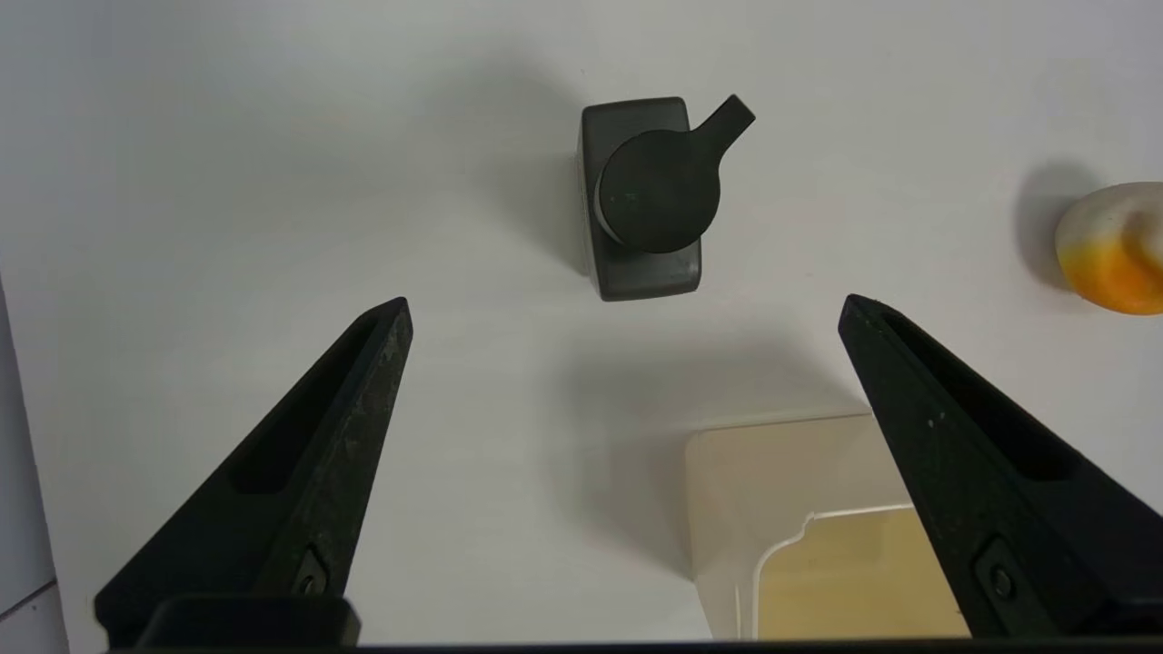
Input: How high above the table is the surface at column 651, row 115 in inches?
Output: 4.2 in.
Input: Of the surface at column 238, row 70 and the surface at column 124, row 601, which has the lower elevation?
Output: The surface at column 238, row 70.
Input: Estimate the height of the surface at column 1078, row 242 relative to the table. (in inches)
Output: 1.0 in.
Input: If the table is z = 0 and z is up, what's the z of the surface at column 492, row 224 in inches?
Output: 0.0 in.
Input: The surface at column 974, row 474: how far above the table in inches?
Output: 8.7 in.
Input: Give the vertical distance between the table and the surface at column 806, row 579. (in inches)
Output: 1.2 in.
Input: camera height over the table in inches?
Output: 11.7 in.
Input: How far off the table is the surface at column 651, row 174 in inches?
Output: 5.6 in.
